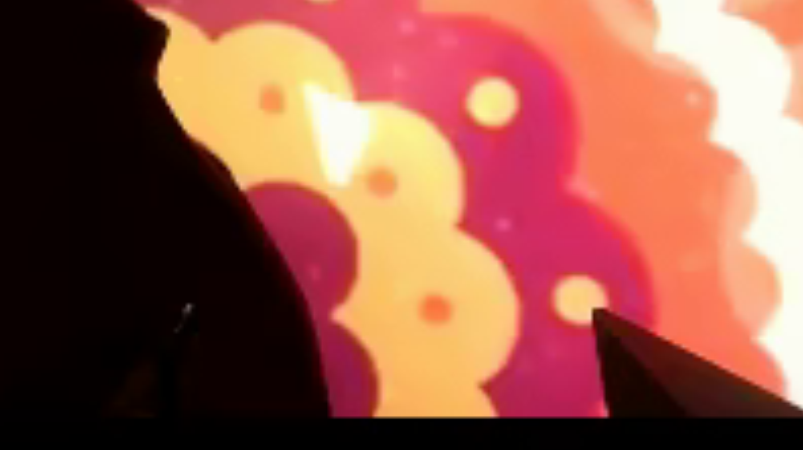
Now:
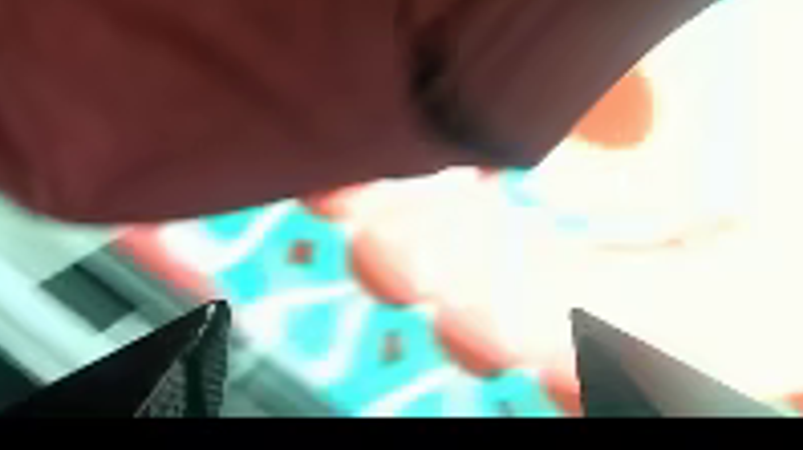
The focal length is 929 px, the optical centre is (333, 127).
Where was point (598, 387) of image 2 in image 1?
on the gripper
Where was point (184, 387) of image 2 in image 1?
on the gripper
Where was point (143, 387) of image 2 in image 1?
on the gripper
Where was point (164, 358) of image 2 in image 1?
on the gripper
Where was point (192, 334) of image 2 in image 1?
on the gripper
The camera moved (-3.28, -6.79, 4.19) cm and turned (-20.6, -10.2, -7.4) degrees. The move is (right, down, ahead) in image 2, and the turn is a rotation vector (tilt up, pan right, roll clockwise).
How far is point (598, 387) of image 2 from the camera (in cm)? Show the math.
In image 1: it moves with the camera, so can't triangulate
Estimated depth ≈ 17.2 cm
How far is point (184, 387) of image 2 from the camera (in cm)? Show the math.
In image 1: it moves with the camera, so can't triangulate
Estimated depth ≈ 16.8 cm
